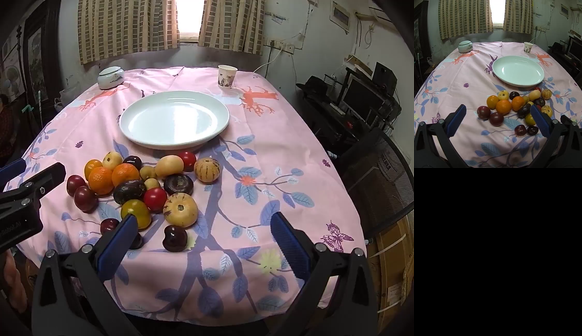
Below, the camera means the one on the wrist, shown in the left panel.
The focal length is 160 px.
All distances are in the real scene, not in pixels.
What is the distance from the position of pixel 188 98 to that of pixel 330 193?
0.427 meters

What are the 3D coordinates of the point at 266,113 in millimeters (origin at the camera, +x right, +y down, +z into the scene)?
(178, -159, 415)

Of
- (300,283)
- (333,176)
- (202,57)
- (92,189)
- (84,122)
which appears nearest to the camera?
(300,283)

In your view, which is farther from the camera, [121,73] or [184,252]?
[121,73]

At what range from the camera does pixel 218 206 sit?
8.93 inches

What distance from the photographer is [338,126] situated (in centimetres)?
70.7

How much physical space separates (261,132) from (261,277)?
0.301 m

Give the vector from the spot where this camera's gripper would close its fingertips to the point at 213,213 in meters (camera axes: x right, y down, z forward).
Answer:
(0.010, 0.027, 0.090)

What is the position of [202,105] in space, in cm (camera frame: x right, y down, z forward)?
(-0.6, -17.4, 40.7)

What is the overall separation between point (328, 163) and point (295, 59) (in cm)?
120.8

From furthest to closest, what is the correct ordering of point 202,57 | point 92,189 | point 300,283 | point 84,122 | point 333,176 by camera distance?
1. point 202,57
2. point 84,122
3. point 333,176
4. point 92,189
5. point 300,283

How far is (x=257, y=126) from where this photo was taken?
368mm

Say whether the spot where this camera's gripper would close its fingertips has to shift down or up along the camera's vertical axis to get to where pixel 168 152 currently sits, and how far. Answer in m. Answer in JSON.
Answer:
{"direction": "up", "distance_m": 0.068}

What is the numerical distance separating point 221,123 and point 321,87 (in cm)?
113.9

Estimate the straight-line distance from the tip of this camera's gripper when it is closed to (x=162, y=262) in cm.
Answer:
8.3

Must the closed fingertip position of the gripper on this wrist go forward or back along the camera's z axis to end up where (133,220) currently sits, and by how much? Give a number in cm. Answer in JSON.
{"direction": "back", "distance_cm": 2.9}

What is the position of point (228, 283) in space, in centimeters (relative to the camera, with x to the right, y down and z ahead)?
(2.7, 12.9, 14.4)

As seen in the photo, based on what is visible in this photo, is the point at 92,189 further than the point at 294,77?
No

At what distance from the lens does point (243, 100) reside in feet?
1.502

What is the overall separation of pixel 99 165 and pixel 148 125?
0.158m

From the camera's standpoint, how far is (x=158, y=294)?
0.421ft

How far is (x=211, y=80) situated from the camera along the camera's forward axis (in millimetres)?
582

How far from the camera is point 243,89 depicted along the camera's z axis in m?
0.528

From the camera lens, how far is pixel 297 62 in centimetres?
95.5

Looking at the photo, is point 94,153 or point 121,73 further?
point 121,73

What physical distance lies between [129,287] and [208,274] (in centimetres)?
9.3

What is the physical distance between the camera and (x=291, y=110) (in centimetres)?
45.4
